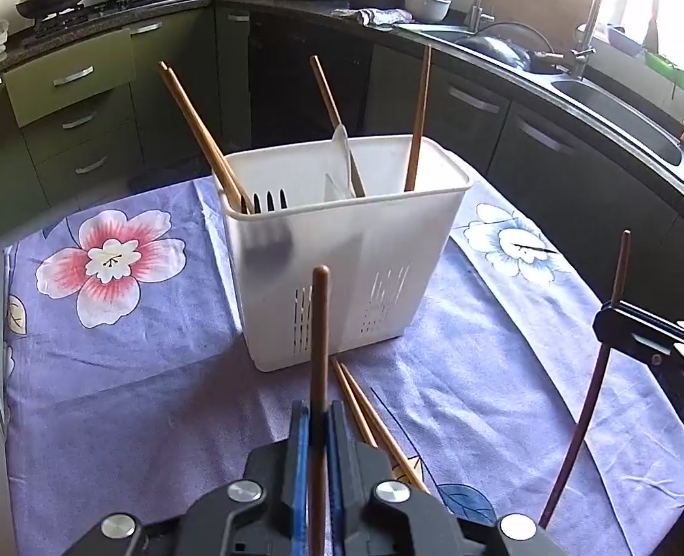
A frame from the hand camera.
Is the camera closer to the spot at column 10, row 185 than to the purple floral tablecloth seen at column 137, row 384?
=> Nope
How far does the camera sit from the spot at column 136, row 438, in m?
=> ~0.247 m
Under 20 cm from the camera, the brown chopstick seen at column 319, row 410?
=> Yep
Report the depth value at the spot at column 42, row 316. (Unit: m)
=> ~0.304 m
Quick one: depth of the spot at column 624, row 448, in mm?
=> ~278 mm
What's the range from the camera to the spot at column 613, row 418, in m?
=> ~0.299 m
